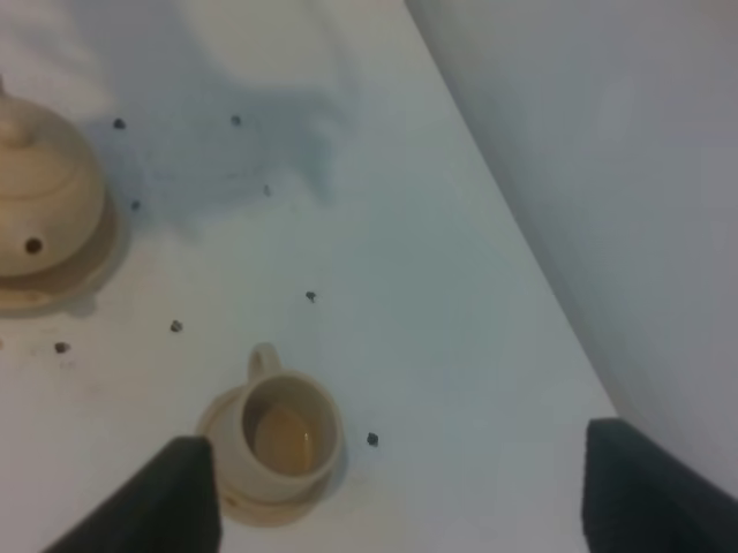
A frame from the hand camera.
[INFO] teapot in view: Yes.
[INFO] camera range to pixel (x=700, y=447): 51 cm.
